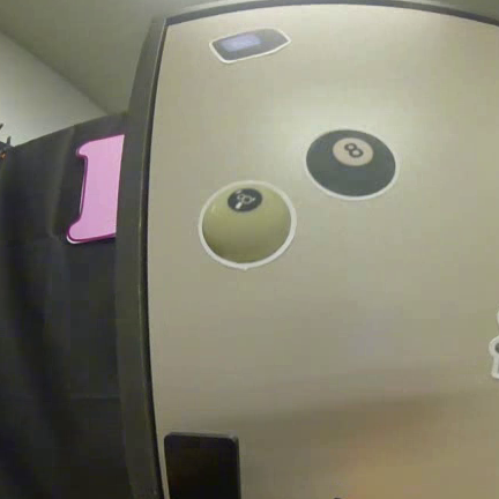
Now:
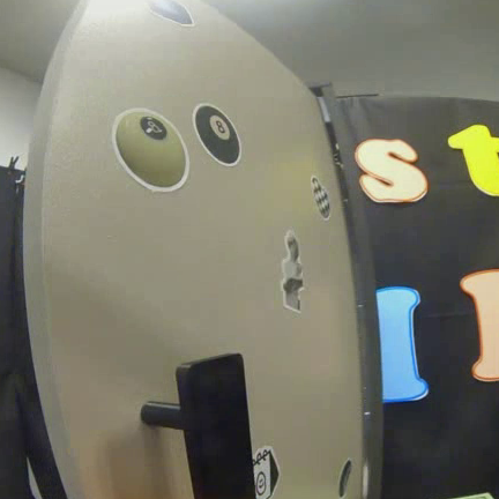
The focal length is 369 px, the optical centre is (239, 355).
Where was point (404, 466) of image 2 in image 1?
out of view
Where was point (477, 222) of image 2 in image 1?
hidden
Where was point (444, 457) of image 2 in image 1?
hidden
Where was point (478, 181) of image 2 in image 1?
hidden
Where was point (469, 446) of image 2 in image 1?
hidden
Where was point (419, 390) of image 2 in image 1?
hidden
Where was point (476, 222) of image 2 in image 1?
hidden
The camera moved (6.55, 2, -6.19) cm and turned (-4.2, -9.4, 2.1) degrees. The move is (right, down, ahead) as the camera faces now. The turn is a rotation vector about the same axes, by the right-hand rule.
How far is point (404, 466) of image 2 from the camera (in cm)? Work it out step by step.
Same point in image 1: out of view, so can't triangulate
Depth by eye ≈ 81.9 cm
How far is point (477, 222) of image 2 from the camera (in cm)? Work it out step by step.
Same point in image 1: hidden, so can't triangulate
Depth by eye ≈ 75.0 cm
